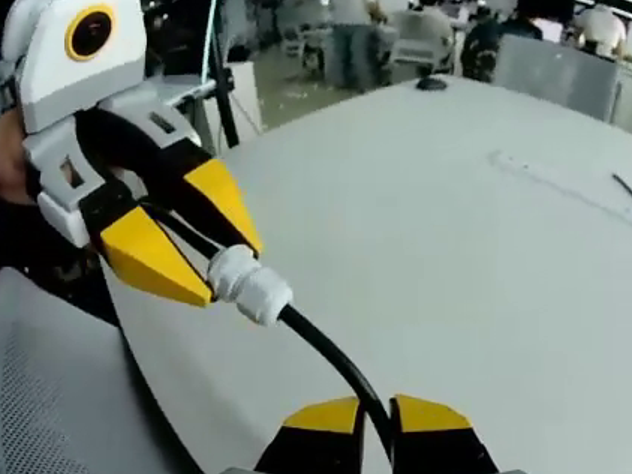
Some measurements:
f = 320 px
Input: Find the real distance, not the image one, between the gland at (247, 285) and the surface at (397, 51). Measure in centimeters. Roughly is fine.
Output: about 313 cm
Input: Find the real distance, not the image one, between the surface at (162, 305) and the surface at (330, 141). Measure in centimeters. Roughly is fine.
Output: about 42 cm
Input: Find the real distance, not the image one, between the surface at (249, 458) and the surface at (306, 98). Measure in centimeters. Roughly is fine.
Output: about 364 cm
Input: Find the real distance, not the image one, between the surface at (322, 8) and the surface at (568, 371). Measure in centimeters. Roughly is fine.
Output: about 553 cm
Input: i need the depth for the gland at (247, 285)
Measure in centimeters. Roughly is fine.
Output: about 11 cm
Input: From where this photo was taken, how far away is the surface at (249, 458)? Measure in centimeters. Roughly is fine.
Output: about 20 cm
